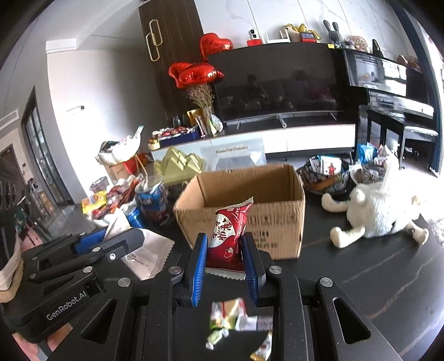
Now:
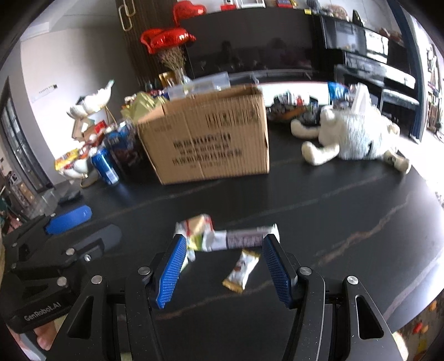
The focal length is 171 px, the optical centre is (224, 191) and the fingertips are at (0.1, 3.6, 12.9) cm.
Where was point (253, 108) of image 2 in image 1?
[294, 212]
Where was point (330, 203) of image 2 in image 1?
[348, 288]
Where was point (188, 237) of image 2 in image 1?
[223, 318]
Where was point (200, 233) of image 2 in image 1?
[234, 316]
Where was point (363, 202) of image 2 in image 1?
[377, 284]
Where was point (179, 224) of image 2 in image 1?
[215, 304]
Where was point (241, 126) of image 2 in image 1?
[280, 226]
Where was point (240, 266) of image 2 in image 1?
[266, 345]
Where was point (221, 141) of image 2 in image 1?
[260, 236]
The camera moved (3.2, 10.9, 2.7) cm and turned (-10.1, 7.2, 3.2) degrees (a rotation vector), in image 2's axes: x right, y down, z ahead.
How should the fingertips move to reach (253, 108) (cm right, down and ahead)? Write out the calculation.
In image 1: (294, 212)
Lens distortion: too large to triangulate
Estimated depth: about 23.9 cm
Right of the camera: about 4.5 cm
Down from the camera: about -12.7 cm
Offset = (right, down, depth) - fingertips = (4.5, -12.7, 23.9) - (0.1, 3.6, 12.9) = (4.4, -16.3, 11.0) cm
If I closed now, would that point be between the fingertips? no
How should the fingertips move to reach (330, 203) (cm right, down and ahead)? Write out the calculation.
In image 1: (348, 288)
Lens distortion: too large to triangulate
Estimated depth: about 24.9 cm
Right of the camera: about 18.0 cm
Down from the camera: about 2.1 cm
Offset = (right, down, depth) - fingertips = (18.0, 2.1, 24.9) - (0.1, 3.6, 12.9) = (17.9, -1.5, 12.0) cm
If I closed now, would that point be between the fingertips? no
